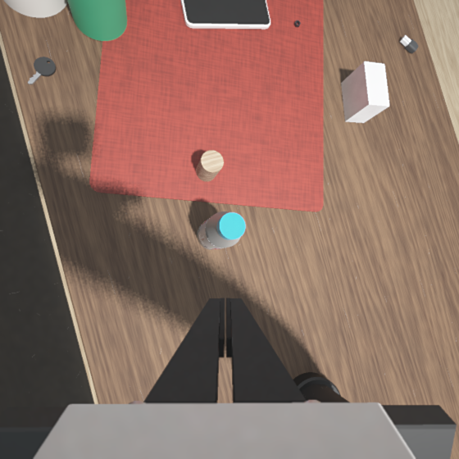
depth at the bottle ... 327 millimeters
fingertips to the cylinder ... 298 millimeters
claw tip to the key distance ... 448 millimeters
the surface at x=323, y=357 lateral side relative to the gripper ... right
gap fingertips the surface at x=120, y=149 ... 359 millimeters
